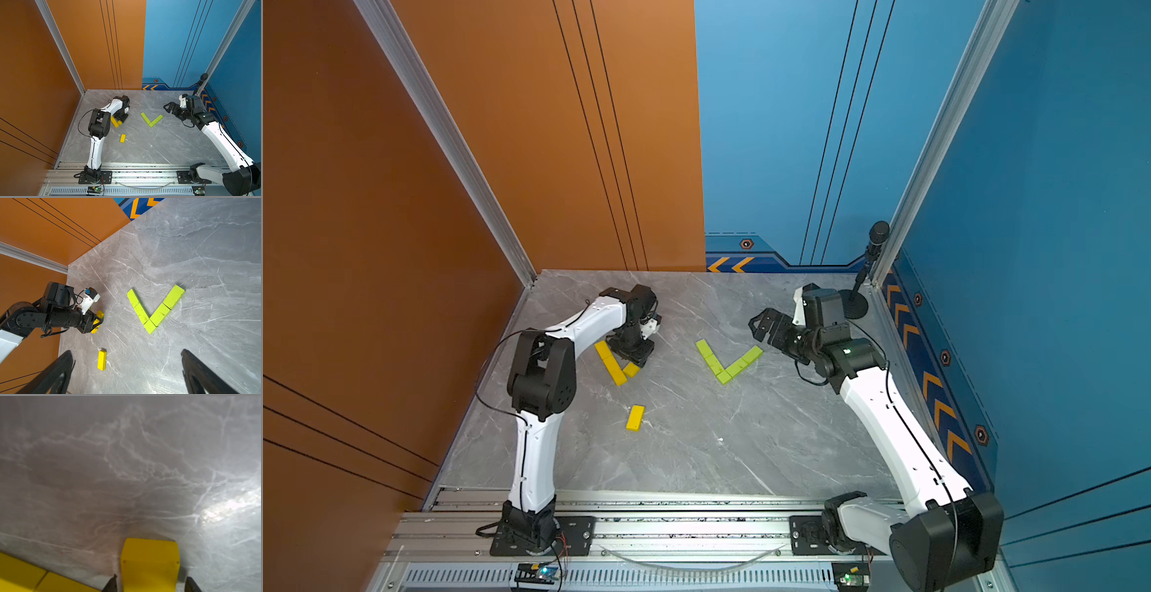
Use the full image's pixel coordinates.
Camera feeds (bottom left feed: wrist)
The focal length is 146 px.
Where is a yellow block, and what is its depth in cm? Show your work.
Pixel: (150, 584)
Opposite edges: (122, 581), (176, 585)
Size in the image = √((176 − 122)² + (585 − 581)²) = 54 px
Physical size ≈ 3.1 cm
Distance = focal length × physical size / size in the image = 146 × 3.1 / 54 = 8.4 cm
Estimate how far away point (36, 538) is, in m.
0.091
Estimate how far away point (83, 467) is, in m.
0.069
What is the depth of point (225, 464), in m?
0.064
